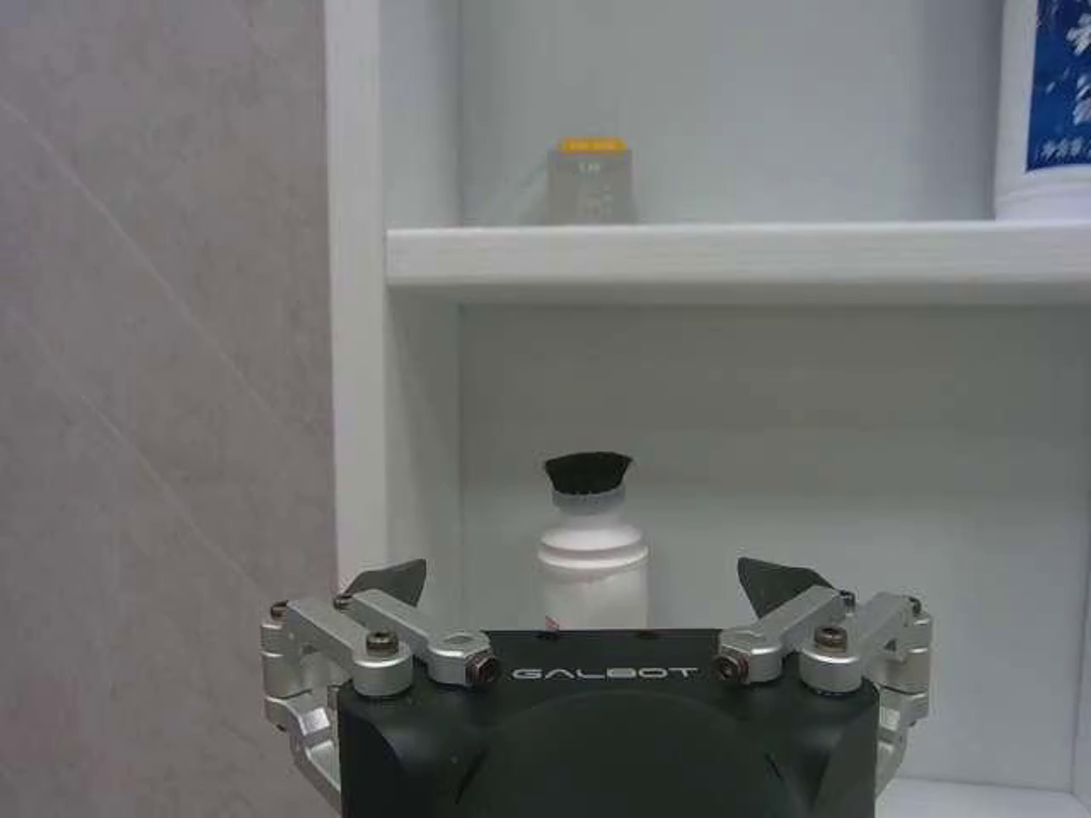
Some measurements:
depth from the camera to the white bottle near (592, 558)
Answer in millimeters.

It's 227 millimeters away.

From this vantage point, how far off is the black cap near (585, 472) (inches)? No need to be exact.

It's roughly 9 inches from the lens.

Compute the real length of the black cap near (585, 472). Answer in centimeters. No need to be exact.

It's about 3 centimeters long.

